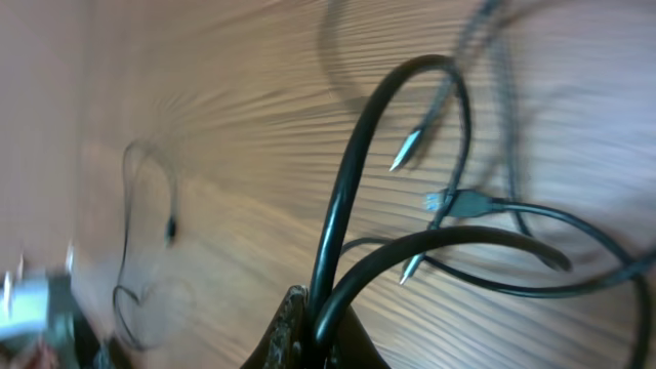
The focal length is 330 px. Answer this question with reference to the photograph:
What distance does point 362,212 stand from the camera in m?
0.267

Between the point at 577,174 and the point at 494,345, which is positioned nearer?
the point at 577,174

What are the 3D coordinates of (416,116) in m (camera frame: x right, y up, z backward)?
(0.066, 0.048, -0.238)

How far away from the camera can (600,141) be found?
168 mm

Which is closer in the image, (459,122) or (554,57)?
(554,57)

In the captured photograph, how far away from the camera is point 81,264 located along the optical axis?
0.868 meters

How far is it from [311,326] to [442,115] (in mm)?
191

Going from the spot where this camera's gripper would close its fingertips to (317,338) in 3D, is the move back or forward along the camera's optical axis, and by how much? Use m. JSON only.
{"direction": "back", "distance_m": 0.028}

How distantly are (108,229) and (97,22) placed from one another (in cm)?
54.4

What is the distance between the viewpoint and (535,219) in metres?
0.186

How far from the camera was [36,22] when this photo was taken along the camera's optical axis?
818mm

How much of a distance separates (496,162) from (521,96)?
0.040 metres

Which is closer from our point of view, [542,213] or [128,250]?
[542,213]

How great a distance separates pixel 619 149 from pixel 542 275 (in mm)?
75

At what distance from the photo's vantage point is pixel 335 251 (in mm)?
77

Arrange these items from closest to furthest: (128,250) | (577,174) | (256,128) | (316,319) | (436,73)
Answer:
1. (316,319)
2. (577,174)
3. (436,73)
4. (256,128)
5. (128,250)

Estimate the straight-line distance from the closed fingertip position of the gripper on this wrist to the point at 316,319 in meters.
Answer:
0.023

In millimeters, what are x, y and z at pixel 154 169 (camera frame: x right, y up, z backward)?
(-289, 22, -560)

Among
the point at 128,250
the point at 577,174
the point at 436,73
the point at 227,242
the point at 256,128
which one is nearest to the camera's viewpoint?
the point at 577,174

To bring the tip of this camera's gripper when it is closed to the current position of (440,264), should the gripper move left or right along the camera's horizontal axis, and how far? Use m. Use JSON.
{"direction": "right", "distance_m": 0.077}

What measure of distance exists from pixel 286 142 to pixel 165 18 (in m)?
0.397

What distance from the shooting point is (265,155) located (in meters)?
0.354

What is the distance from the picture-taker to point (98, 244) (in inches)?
30.12

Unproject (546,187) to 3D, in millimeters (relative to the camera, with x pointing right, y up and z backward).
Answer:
(123, -2, -183)

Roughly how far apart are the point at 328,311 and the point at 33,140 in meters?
1.094

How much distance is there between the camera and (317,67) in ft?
1.010

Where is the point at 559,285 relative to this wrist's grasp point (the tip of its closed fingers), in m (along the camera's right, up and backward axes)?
(0.126, -0.020, -0.083)
